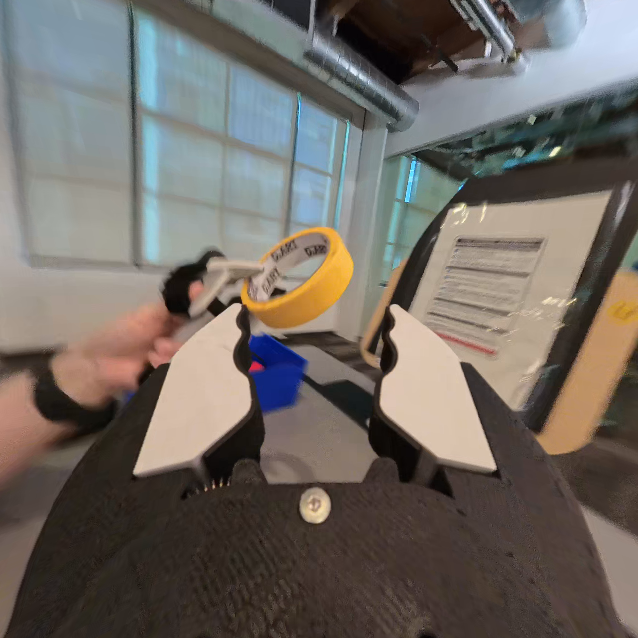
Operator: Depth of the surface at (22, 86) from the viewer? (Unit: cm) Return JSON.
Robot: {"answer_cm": 187.6}
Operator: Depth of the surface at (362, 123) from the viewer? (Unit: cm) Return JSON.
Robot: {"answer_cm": 345.7}
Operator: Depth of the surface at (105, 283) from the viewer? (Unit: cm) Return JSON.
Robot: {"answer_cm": 233.4}
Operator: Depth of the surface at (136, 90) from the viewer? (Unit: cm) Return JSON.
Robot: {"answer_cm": 221.5}
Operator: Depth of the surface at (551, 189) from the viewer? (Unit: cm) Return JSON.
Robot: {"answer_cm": 39.2}
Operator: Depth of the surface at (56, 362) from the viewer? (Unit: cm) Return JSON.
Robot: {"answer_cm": 25.5}
